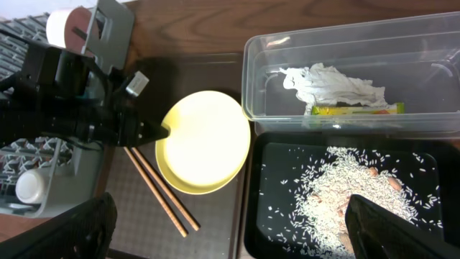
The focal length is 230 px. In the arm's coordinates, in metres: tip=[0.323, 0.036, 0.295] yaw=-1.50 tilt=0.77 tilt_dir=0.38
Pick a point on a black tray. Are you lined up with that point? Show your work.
Black tray: pixel (440, 154)
Where the gripper would land if lowered straight down: (283, 203)
Error right in the picture ≈ 0.221 m
Error up in the picture ≈ 0.068 m
Picture right, in the arm's axes = (cos(yaw), sin(yaw)) = (cos(-1.50), sin(-1.50)) = (0.071, -0.997)
Picture up, in the arm's axes = (-sin(yaw), cos(yaw)) = (0.997, 0.071)
Move = error right × picture right + error up × picture up = 0.221 × (0.071, -0.997) + 0.068 × (0.997, 0.071) = (0.083, -0.216) m
Goal = tip + move = (0.323, 0.036) + (0.083, -0.216) = (0.406, -0.180) m
Distance to move = √(0.083² + (-0.216)²) = 0.231 m
Lined up (within 0.02 m)? 0.231 ≥ 0.02, so no
